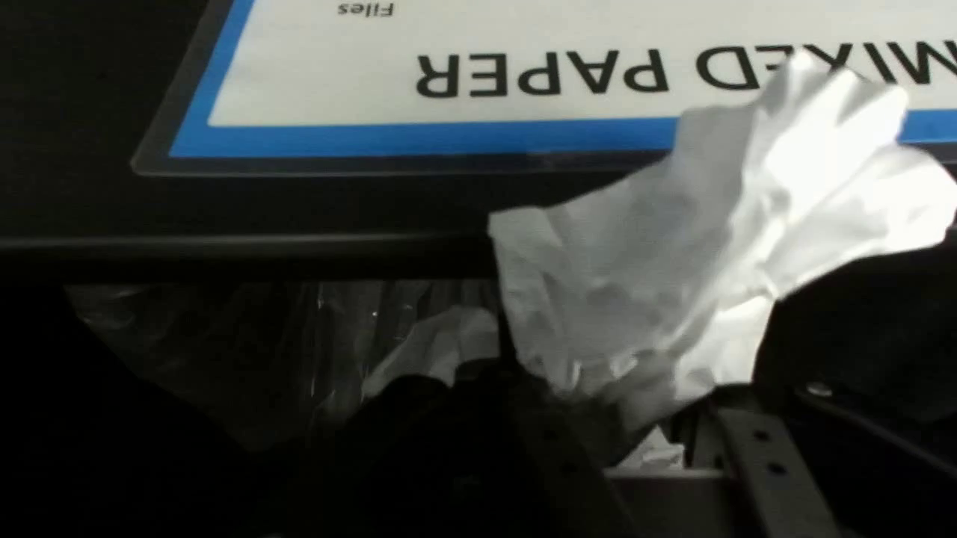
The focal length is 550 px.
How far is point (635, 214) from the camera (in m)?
0.108
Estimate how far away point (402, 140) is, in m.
0.148
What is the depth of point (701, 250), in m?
0.100
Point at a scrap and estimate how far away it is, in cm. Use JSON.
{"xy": [710, 246], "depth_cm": 9.9}
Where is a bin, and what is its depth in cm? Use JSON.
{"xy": [262, 242], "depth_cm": 13.5}
